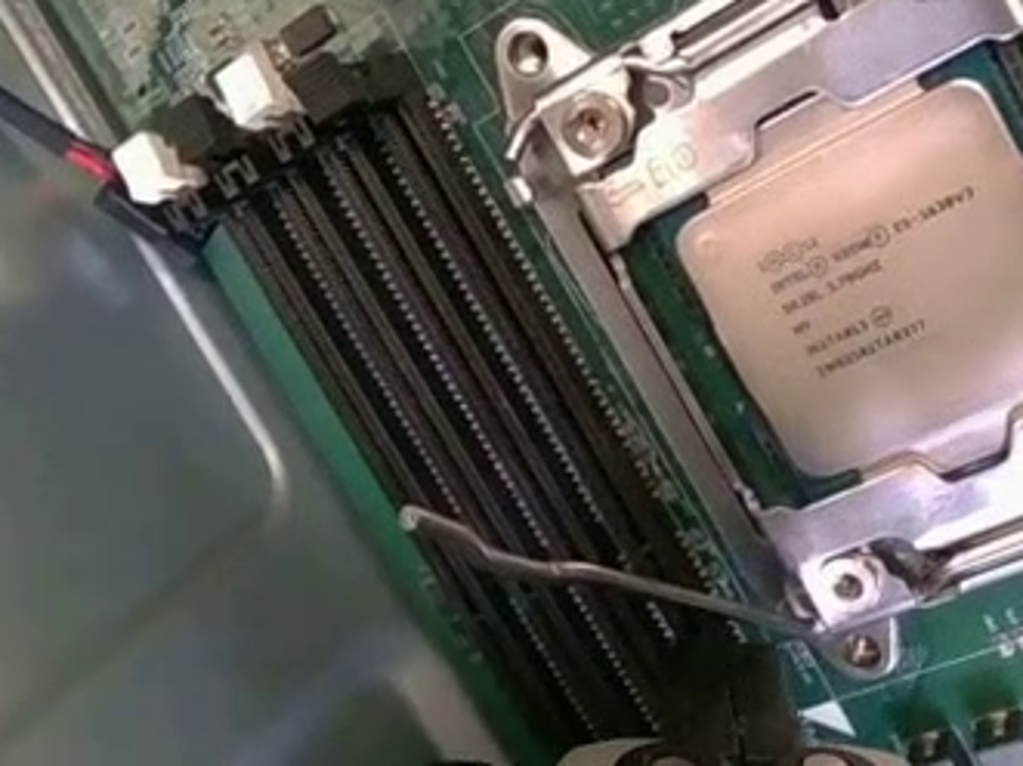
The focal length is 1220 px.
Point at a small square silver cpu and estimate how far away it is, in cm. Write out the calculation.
Position in the image: (891, 285)
Edge pixels: (807, 117), (977, 457)
Size in pixels = sqrt((977 - 807)^2 + (457 - 117)^2) = 380 px
Physical size ≈ 4.8 cm
Distance = focal length * physical size / size in pixels = 1220 * 4.8 / 380 = 15.4 cm
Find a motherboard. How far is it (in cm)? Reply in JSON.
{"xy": [616, 13], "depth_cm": 15.8}
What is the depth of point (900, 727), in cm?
17.8
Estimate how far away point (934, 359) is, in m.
0.151
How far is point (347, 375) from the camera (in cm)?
18.1
